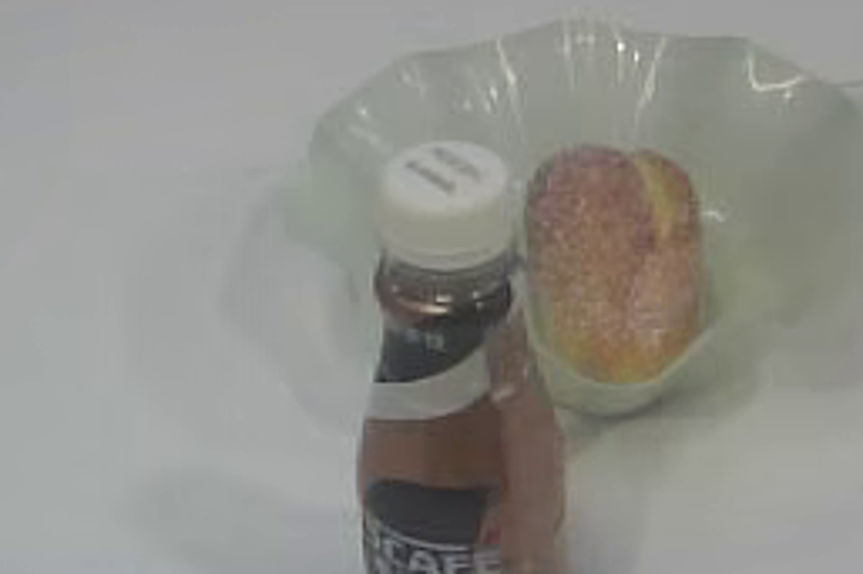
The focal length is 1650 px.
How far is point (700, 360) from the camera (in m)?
0.591
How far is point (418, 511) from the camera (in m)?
0.429
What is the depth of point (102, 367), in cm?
60.4
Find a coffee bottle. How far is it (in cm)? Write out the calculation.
Position in the image: (458, 451)
Edge pixels: (369, 423), (557, 418)
Span in the image = √((557 − 369)² + (423 − 418)²) = 188 px
Physical span ≈ 4.9 cm
Distance from the camera = focal length × physical span / span in the image = 1650 × 4.9 / 188 = 43.0 cm
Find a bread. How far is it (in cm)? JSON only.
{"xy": [616, 216], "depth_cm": 55.4}
